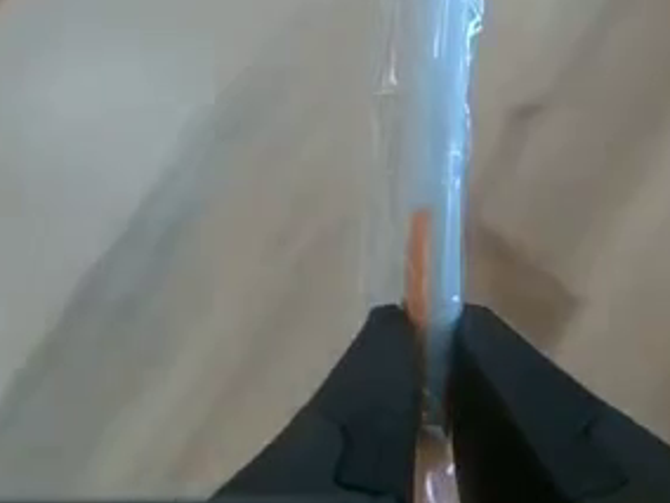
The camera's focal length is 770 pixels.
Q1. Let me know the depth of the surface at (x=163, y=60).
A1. About 5.9 in.

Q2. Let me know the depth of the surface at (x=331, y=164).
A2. About 6.1 in.

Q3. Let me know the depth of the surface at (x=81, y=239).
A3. About 5.9 in.

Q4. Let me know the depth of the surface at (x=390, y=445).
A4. About 2.7 in.

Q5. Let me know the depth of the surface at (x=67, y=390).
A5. About 5.9 in.

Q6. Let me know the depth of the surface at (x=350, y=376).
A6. About 3.2 in.

